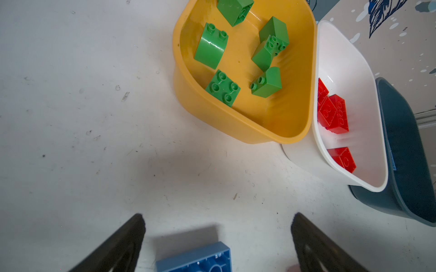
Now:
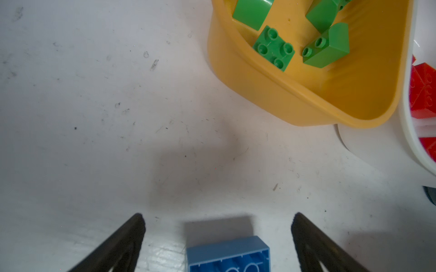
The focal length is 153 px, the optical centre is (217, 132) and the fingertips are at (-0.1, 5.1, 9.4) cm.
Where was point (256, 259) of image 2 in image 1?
[219, 262]
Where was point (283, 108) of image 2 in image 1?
[234, 130]
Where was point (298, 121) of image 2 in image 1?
[248, 140]
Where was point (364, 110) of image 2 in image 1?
[292, 129]
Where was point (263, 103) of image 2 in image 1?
[220, 127]
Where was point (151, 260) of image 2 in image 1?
out of view
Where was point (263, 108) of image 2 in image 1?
[222, 131]
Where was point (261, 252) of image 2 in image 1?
[223, 254]
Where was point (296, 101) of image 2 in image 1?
[241, 126]
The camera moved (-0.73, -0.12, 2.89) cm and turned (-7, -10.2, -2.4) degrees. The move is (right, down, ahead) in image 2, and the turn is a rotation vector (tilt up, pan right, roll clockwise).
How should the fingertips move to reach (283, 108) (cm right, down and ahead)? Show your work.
Same point in image 1: (234, 130)
Lens distortion: small
Without the rotation = (234, 130) rotated by (7, 10.2, 2.4) degrees = (263, 112)
Shift in x = 263 - 283 = -20 px
Pixels from centre = 263 - 217 = 46 px
Depth = (focal length × move right - pixels from centre × move ahead) / shift = (153 × (-0.73) - 46 × 2.89) / (-20) = (-111.69 - 132.94) / (-20) = -244.63 / (-20) = 12.2 cm
Right of the camera = (x - centre x) × depth / focal length = (283 - 217) × 12.2 / 153 = 5.3 cm
Down from the camera = (y - centre y) × depth / focal length = (108 - 132) × 12.2 / 153 = -1.9 cm
Offset = (right, down, depth) - fingertips = (5.3, -1.9, 12.2) - (-0.1, 5.1, 9.4) = (5.4, -7.0, 2.8) cm
Between the fingers? no
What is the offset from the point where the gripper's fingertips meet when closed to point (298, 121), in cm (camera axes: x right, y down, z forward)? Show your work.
Same point in image 1: (248, 140)
Lens distortion: small
Without the rotation = (248, 140) rotated by (7, 10.2, 2.4) degrees = (278, 123)
Shift in x = 278 - 298 = -20 px
Pixels from centre = 278 - 217 = 61 px
Depth = (focal length × move right - pixels from centre × move ahead) / shift = (153 × (-0.73) - 61 × 2.89) / (-20) = (-111.69 - 176.29) / (-20) = -287.98 / (-20) = 14.4 cm
Right of the camera = (x - centre x) × depth / focal length = (298 - 217) × 14.4 / 153 = 7.6 cm
Down from the camera = (y - centre y) × depth / focal length = (121 - 132) × 14.4 / 153 = -1.0 cm
Offset = (right, down, depth) - fingertips = (7.6, -1.0, 14.4) - (-0.1, 5.1, 9.4) = (7.7, -6.1, 5.0) cm
Between the fingers? no
